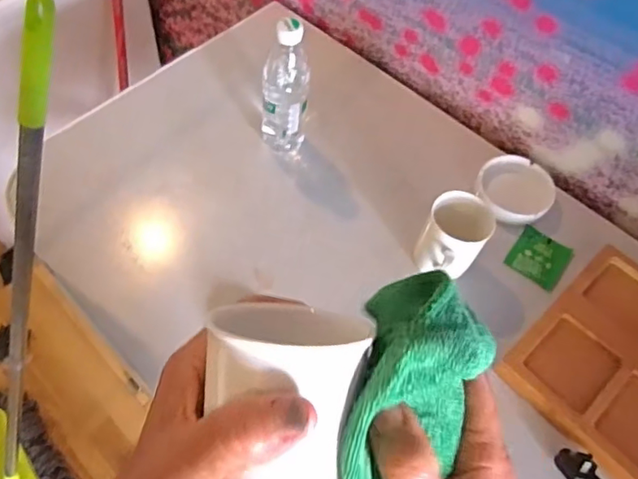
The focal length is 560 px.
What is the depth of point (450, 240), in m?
0.60
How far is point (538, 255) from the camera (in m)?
0.70
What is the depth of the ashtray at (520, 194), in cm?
72.8
